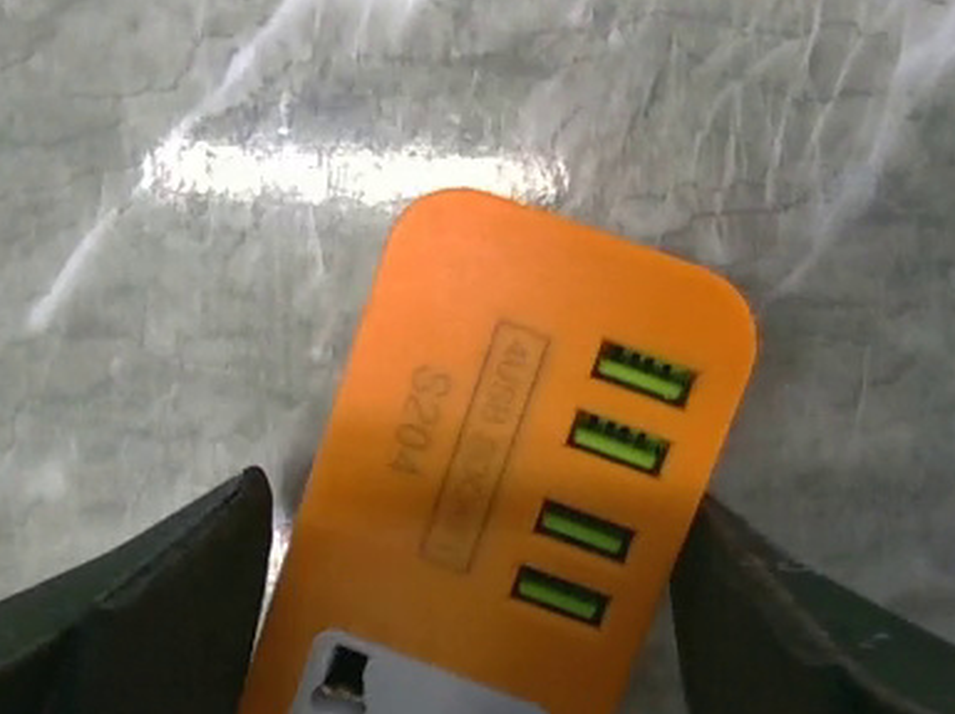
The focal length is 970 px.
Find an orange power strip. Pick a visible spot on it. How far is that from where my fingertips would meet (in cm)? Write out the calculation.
Where the fingertips would meet: pixel (469, 506), depth ≈ 14.9 cm
Orange power strip: pixel (541, 390), depth ≈ 12.4 cm
Ahead = object depth - fingertip depth = 12.4 - 14.9 = -2.5 cm
Right of the fingertips ≈ 1.0 cm
Down from the fingertips ≈ -1.8 cm
Distance = sqrt(ahead^2 + right^2 + down^2) = sqrt((-2.5)^2 + 1.0^2 + (-1.8)^2) = 3.2 cm
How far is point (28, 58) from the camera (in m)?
0.15
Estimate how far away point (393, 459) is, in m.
0.13
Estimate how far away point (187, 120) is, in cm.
15.3
